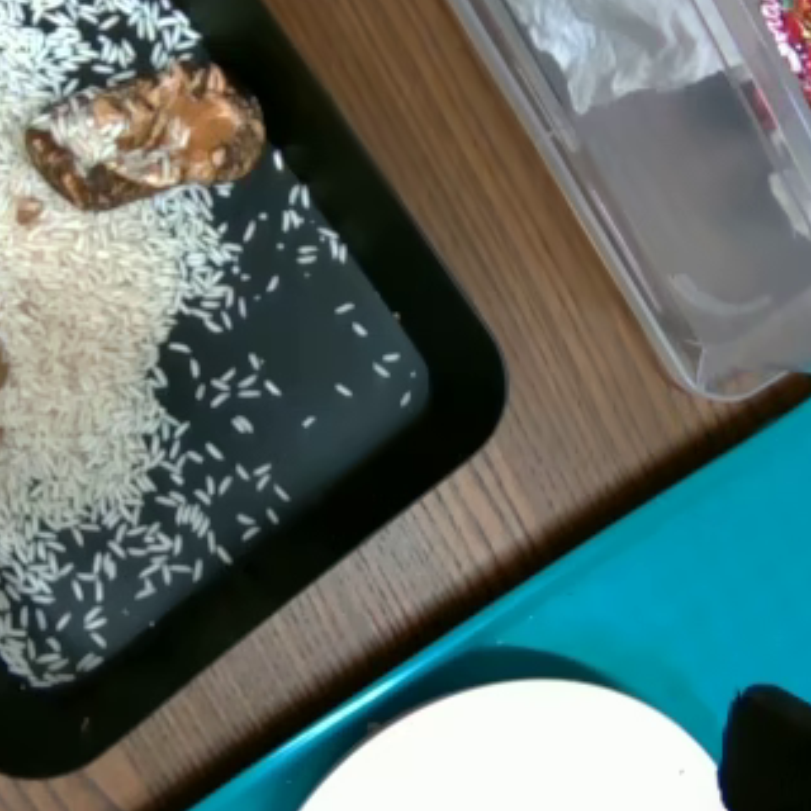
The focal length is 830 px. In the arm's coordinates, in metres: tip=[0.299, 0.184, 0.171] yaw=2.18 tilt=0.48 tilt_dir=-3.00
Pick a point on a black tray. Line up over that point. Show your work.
Black tray: pixel (36, 731)
Where the gripper would land: (209, 513)
Offset right in the image ≈ -0.052 m
Offset up in the image ≈ -0.062 m
Image right, in the arm's axes = (cos(yaw), sin(yaw)) = (cos(2.18), sin(2.18)) = (-0.572, 0.820)
Image up, in the arm's axes = (-sin(yaw), cos(yaw)) = (-0.820, -0.572)
Move = offset right * image right + offset up * image up = -0.052 * (-0.572, 0.820) + (-0.062) * (-0.820, -0.572) = (0.081, -0.007) m
New position = tip + move = (0.299, 0.184) + (0.081, -0.007) = (0.380, 0.177) m
Length of the move = sqrt(0.081^2 + (-0.007)^2) = 0.081 m
Already lined up (within 0.02 m)? 0.081 >= 0.02, so no
